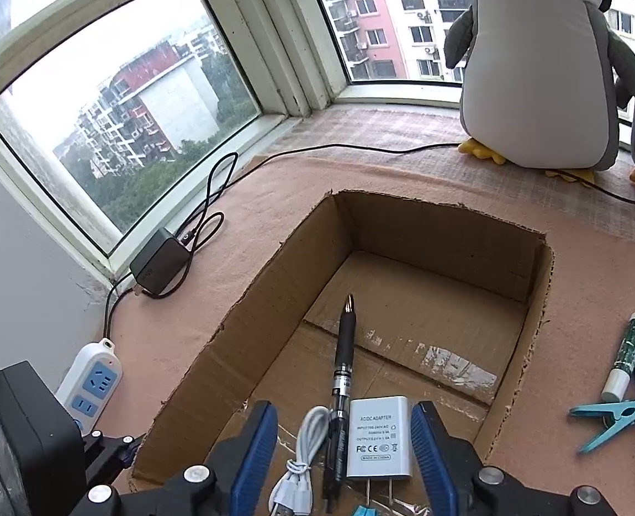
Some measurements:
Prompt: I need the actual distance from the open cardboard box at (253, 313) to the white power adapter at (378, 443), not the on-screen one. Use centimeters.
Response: roughly 12cm

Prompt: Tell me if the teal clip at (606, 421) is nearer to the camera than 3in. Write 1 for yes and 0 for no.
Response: 0

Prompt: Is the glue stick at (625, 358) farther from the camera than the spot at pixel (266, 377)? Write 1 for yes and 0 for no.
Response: 0

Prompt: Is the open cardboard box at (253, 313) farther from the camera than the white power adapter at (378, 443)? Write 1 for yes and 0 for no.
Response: 1

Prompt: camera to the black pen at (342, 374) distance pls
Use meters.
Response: Roughly 0.21m.

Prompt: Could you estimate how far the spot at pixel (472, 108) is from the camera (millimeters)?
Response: About 308mm from the camera.

